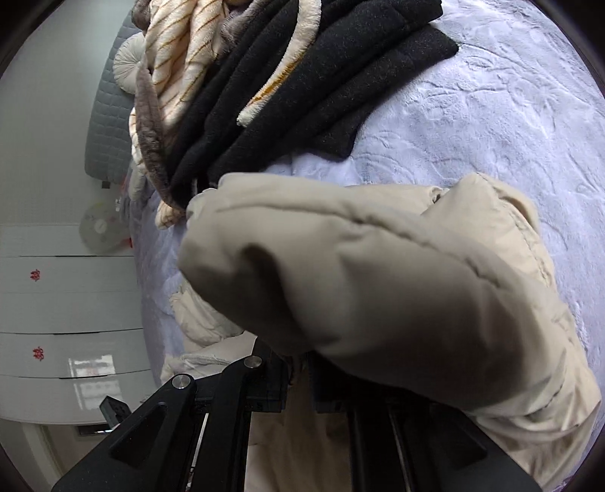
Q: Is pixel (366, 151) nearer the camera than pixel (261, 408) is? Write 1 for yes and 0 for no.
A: 0
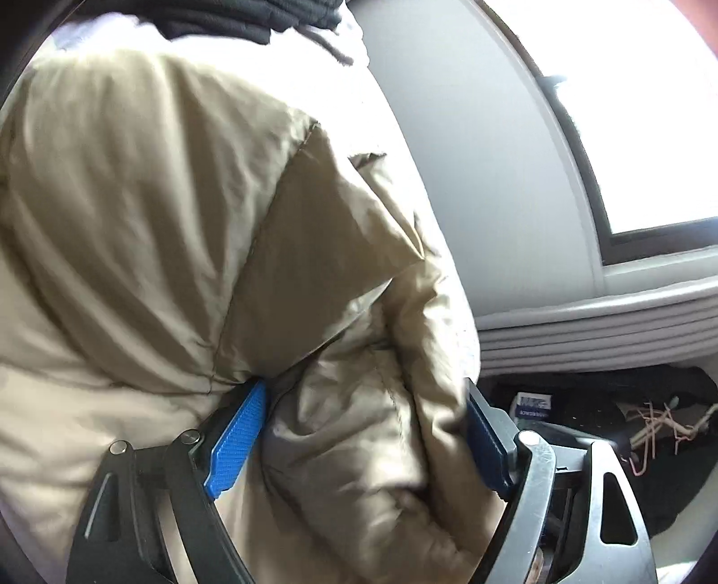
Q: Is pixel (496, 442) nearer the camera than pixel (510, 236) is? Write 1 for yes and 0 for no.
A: 1
